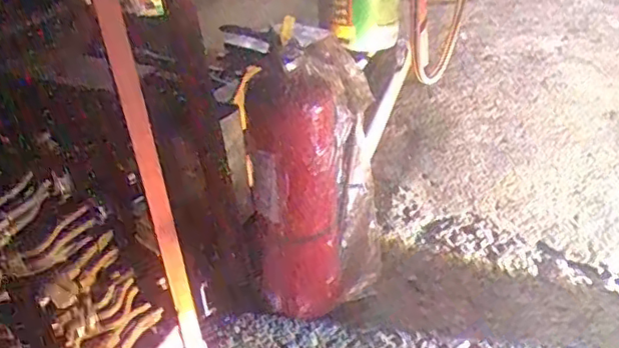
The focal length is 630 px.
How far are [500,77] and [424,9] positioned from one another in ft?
1.208

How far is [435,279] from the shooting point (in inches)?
48.09

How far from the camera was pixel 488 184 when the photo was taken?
1525mm

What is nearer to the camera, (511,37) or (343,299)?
(343,299)

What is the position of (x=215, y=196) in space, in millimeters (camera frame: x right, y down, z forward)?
(-159, 38, 1067)

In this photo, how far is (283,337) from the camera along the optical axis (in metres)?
1.117

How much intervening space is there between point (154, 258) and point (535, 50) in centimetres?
189.5

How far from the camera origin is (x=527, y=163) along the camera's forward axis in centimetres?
161.8

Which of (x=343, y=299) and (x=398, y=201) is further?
(x=398, y=201)

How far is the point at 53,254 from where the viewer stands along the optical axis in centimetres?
79.2

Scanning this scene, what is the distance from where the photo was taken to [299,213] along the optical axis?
110.8 centimetres

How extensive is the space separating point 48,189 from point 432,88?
1.561 metres

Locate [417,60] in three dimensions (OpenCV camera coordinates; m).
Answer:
(0.375, -0.396, 2.188)

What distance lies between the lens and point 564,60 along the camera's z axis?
2.281m

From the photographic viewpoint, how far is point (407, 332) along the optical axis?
110.1 cm

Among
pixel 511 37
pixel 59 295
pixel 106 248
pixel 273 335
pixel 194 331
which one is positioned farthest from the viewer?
pixel 511 37

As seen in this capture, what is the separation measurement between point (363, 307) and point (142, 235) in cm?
45.7

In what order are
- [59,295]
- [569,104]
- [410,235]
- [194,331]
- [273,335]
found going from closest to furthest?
1. [59,295]
2. [194,331]
3. [273,335]
4. [410,235]
5. [569,104]

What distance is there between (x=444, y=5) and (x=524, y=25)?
1.535 feet

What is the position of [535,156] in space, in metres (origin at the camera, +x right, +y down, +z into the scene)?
(0.592, -0.046, 1.646)

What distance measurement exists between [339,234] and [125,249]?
1.335 feet

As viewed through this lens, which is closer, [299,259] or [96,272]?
[96,272]

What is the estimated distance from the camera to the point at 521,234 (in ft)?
4.425
